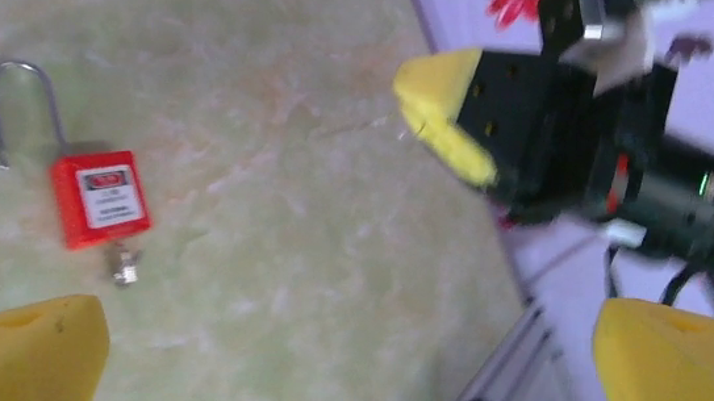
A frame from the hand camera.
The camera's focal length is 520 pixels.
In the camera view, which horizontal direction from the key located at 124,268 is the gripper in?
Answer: right
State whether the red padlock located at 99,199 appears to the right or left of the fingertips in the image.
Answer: left
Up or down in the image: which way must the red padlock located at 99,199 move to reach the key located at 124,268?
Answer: down
